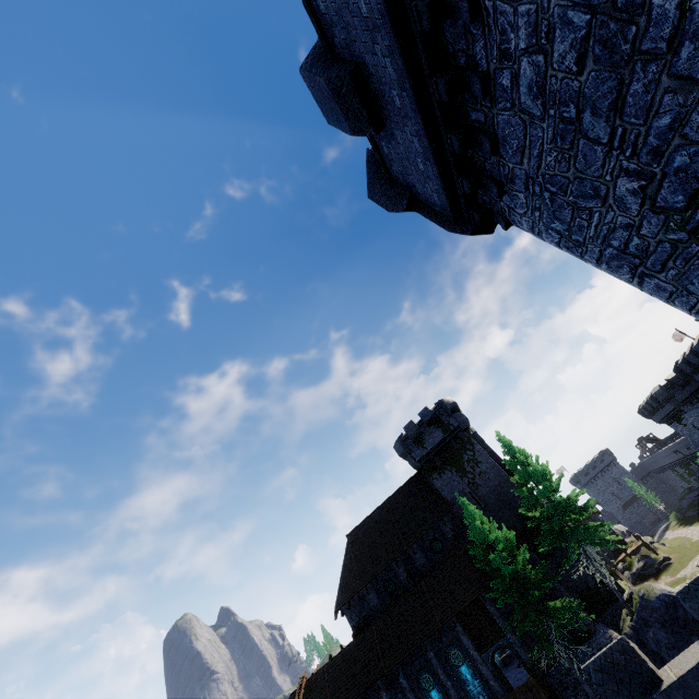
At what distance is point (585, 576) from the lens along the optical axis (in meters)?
27.1

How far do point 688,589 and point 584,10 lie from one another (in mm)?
12046

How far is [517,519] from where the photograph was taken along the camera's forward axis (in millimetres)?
30531

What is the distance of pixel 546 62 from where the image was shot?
415cm

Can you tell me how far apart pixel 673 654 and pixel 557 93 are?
3048 centimetres

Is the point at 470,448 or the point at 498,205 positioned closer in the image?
the point at 498,205

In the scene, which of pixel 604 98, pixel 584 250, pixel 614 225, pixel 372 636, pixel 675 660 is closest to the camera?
pixel 604 98

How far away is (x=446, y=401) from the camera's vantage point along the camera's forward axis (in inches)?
1435

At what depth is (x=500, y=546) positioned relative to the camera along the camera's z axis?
2502 cm

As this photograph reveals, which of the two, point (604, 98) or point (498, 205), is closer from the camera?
point (604, 98)

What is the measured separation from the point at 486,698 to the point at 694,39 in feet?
117

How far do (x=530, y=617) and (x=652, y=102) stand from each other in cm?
2738

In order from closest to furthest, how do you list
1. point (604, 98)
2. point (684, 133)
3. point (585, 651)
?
point (684, 133) → point (604, 98) → point (585, 651)

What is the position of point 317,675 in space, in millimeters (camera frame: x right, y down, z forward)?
(-2908, 29427, 31547)

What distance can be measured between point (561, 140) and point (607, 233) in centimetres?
165

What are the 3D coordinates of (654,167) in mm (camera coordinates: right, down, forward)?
(3562, -2122, 4078)

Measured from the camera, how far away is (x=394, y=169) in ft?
29.5

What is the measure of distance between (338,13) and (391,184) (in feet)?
13.5

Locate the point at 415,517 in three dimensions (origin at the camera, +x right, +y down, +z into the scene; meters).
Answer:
(6.60, 16.74, 34.91)

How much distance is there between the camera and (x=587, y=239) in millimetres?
5914

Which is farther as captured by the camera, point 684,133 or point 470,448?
point 470,448

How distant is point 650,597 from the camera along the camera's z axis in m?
21.4

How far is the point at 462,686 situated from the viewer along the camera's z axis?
25.7m
